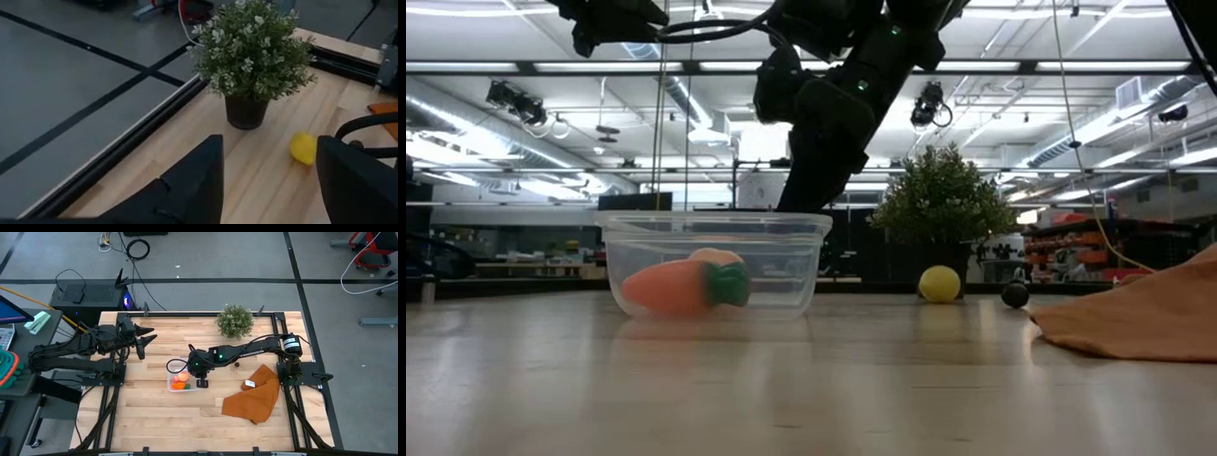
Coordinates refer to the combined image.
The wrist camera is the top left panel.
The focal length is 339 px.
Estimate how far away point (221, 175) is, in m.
0.096
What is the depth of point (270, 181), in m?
0.505
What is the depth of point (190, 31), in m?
2.879
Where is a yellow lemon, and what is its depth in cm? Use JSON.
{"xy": [302, 147], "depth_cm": 52.7}
